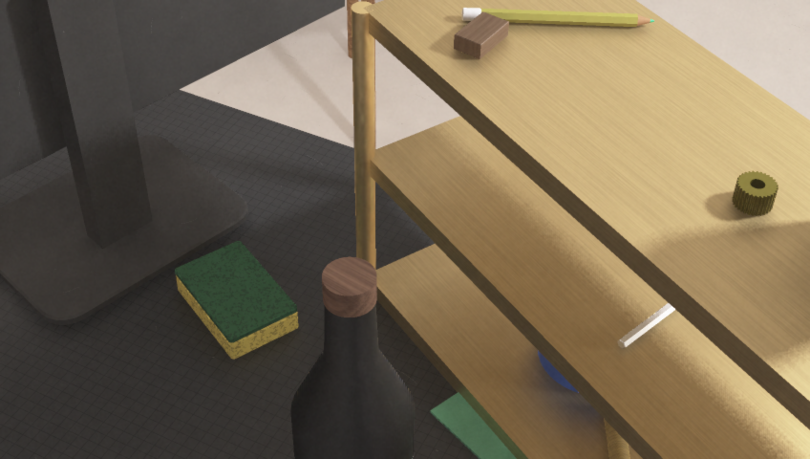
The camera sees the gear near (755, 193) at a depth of 27 in.
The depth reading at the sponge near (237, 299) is 40 in.
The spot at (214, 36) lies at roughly 43 in from the camera.
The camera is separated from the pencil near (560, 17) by 33 in.
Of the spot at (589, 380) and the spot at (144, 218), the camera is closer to the spot at (589, 380).
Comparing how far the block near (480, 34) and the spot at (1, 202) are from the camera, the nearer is the block near (480, 34).
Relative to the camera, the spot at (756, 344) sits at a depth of 25 in.
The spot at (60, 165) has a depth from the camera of 46 in.
